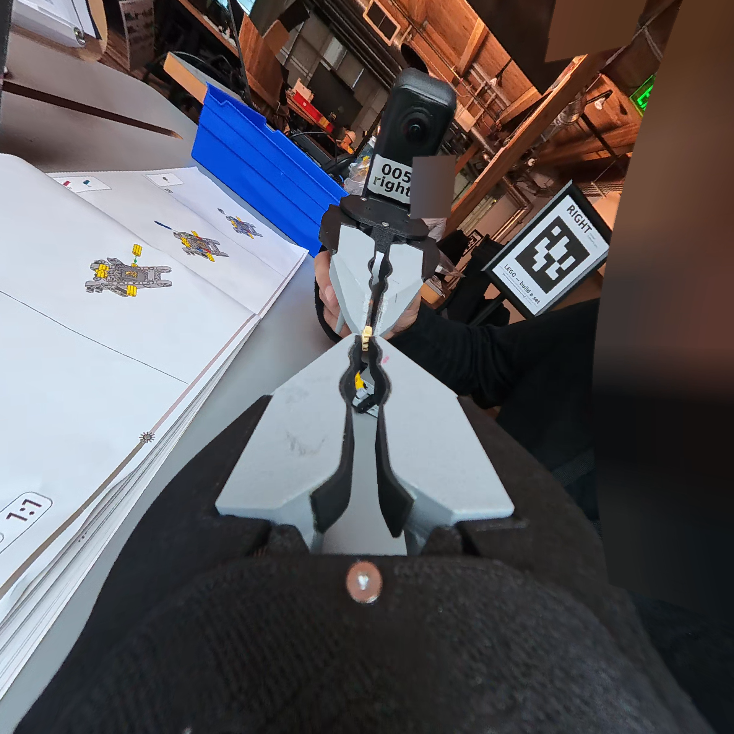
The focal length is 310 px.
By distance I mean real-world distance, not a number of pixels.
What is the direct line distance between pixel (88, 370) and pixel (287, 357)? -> 150 mm.
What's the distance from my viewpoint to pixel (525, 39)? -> 2963 mm.
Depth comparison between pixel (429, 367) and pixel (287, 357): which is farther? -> Pixel (429, 367).
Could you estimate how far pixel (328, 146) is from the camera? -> 4561 mm.
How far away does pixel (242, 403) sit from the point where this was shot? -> 220 mm.
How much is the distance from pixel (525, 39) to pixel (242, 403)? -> 4500 mm.
